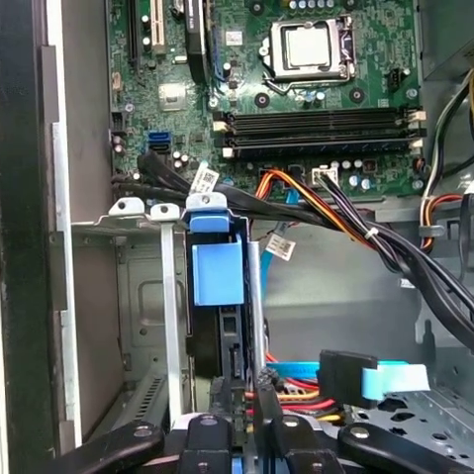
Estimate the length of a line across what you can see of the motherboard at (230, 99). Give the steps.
Physical size ≈ 24.2 cm
Opposite edges: (111, 99), (419, 99)
Size in the image = 419 - 111 = 308 px
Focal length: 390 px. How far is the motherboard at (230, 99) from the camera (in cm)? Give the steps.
Distance = focal length × physical size / size in the image = 390 × 24.2 / 308 = 30.6 cm
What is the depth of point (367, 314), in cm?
32.1
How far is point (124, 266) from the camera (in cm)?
31.9
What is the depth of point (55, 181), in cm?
15.7
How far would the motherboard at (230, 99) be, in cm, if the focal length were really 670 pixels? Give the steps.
Distance = focal length × physical size / size in the image = 670 × 24.2 / 308 = 52.6 cm
